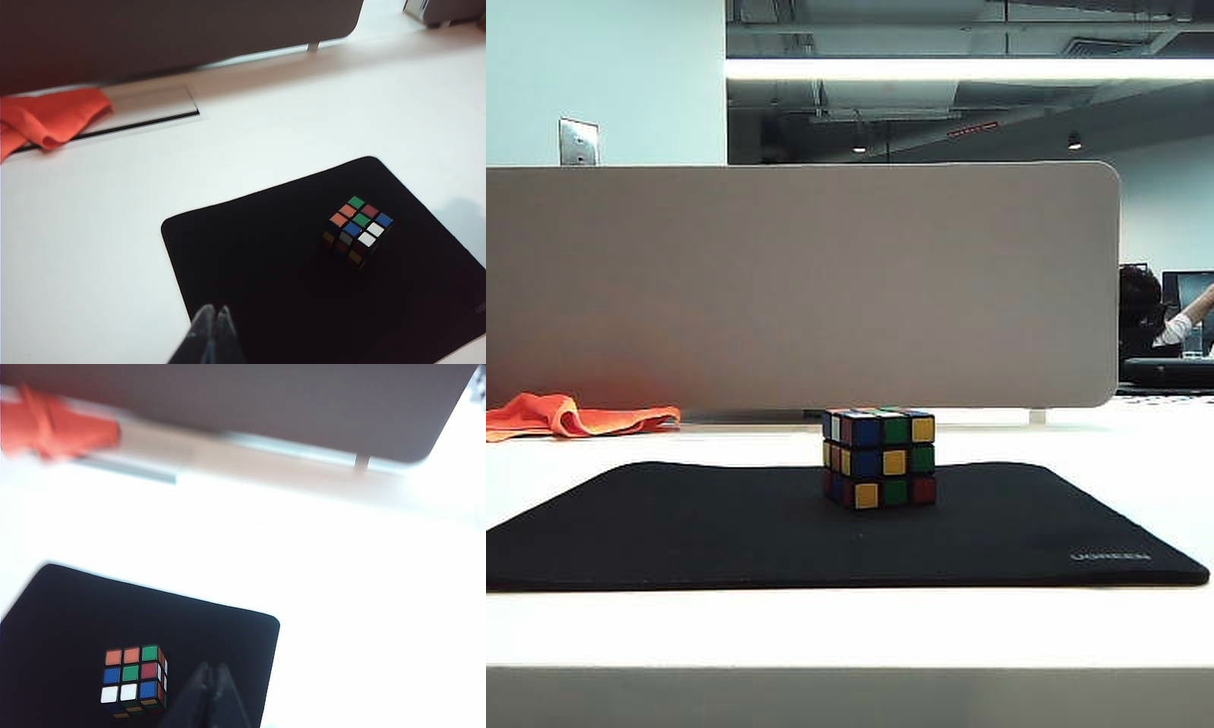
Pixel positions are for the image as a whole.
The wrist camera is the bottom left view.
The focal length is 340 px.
- what's the gap in depth from the cube near (135, 676) to pixel (300, 609)
Give it in m. Digits only.
= 0.114
- Would pixel (67, 477) be more than 0.42 m from the camera in this shot?
= yes
- what is distance of pixel (255, 662) to the camera
Give it in m. Digits only.
= 0.428
- camera-to-pixel (309, 603) minus camera-to-pixel (290, 711) (m)? Digits only.
= 0.081
- Estimate how far from the lens pixel (354, 437) is. Give it in m. Digits only.
= 0.586
- Now find how far the cube near (135, 676) is from pixel (67, 477). Give it in m. Digits only.
= 0.420
- distance pixel (354, 437) and pixel (290, 711)
Give it in m. Digits only.
= 0.438
